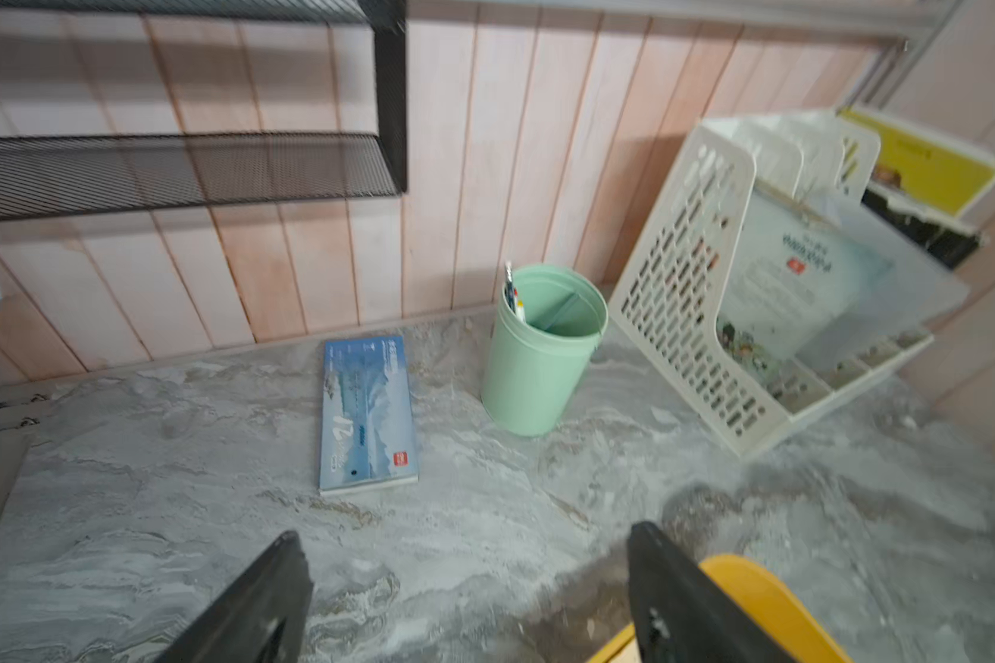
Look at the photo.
Operator: Looking from the camera, where would a wedge on the mint green cup stop it from drifting sideways into the blue-covered booklet, left or right?
A. right
B. left
Robot: B. left
Operator: Which horizontal direction in the image must a gripper holding the mint green cup go to deliver it to the blue-covered booklet, left or right?
A. left
B. right
Robot: A. left
